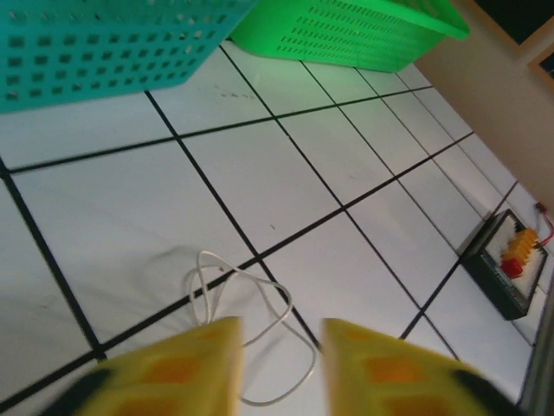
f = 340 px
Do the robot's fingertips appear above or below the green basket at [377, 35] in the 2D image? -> below
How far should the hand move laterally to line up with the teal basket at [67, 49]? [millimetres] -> left by 99 mm
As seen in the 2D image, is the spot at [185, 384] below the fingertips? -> yes
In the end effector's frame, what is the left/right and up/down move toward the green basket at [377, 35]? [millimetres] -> right by 108 mm, up by 78 mm
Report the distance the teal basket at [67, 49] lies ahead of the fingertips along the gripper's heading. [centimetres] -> 10.6 cm
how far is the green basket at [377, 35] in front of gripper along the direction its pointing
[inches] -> 13.6 in
